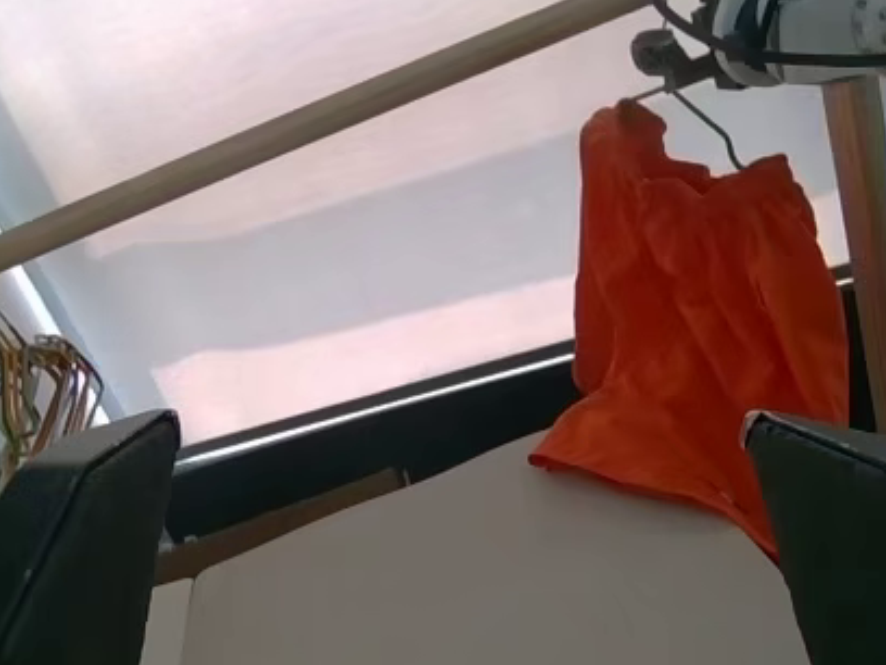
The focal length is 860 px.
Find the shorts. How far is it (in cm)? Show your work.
Pixel: (695, 318)
Endpoints: (577, 312), (847, 354)
Size in the image = √((847 - 577)² + (354 - 312)²) = 273 px
Real size ≈ 19.5 cm
Depth = focal length × real size / size in the image = 860 × 19.5 / 273 = 61.4 cm
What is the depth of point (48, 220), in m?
0.64
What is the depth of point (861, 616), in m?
0.08
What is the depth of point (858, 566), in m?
0.08
